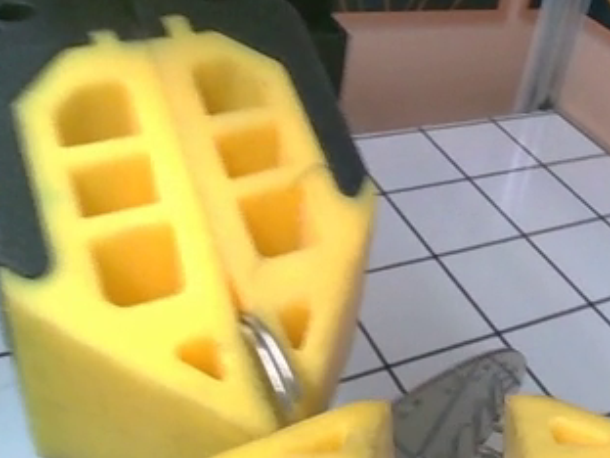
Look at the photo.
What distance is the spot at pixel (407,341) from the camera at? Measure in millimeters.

About 593 millimeters

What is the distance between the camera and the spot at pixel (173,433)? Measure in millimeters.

About 100 millimeters

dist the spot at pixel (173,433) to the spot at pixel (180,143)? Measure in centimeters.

About 3.8 centimeters

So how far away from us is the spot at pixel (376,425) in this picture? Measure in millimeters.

About 83 millimeters

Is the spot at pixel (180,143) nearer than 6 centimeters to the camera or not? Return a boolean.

False

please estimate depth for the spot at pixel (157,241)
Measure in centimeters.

About 10.6 centimeters

